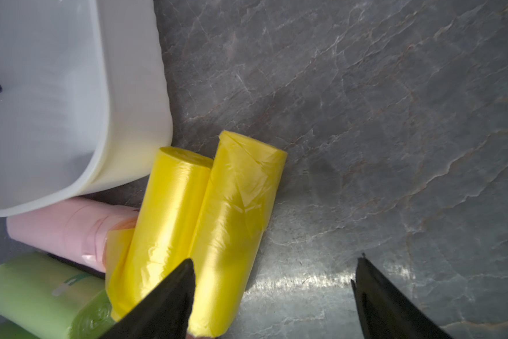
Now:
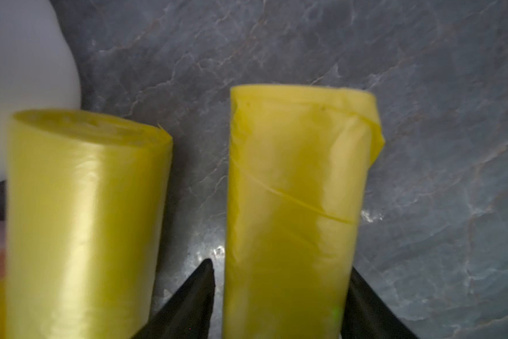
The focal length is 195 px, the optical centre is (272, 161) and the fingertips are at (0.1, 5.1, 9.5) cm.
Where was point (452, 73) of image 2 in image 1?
[382, 136]
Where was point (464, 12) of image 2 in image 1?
[386, 102]
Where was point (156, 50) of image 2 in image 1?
[216, 118]
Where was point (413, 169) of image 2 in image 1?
[362, 195]
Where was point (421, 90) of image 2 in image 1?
[364, 146]
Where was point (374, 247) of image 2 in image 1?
[338, 249]
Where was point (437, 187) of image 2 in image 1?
[379, 209]
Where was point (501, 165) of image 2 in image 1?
[424, 198]
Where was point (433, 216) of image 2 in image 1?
[379, 230]
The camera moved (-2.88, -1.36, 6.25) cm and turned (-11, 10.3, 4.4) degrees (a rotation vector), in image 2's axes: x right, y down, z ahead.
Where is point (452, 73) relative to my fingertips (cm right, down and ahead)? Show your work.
In image 1: (382, 136)
Lens distortion: small
Without the rotation = (382, 136) rotated by (11, -10.3, -4.4) degrees = (340, 93)
Shift in x = 340 - 452 = -112 px
Pixels from centre = 340 - 272 = 68 px
Depth = (focal length * move right - pixels from centre * move ahead) / shift = (195 * (-2.88) - 68 * 6.25) / (-112) = (-561.6 - 425) / (-112) = -986.6 / (-112) = 8.8 cm
Right of the camera: about 8.2 cm
Down from the camera: about -3.7 cm
Offset = (right, down, depth) - fingertips = (8.2, -3.7, 8.8) - (0.1, 5.1, 9.5) = (8.1, -8.8, -0.7) cm
Between the fingers? no
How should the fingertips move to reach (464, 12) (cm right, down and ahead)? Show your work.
In image 1: (386, 102)
Lens distortion: small
Without the rotation = (386, 102) rotated by (11, -10.3, -4.4) degrees = (344, 58)
Shift in x = 344 - 464 = -120 px
Pixels from centre = 344 - 272 = 72 px
Depth = (focal length * move right - pixels from centre * move ahead) / shift = (195 * (-2.88) - 72 * 6.25) / (-120) = (-561.6 - 450) / (-120) = -1011.6 / (-120) = 8.4 cm
Right of the camera: about 8.4 cm
Down from the camera: about -6.0 cm
Offset = (right, down, depth) - fingertips = (8.4, -6.0, 8.4) - (0.1, 5.1, 9.5) = (8.3, -11.1, -1.1) cm
Between the fingers? no
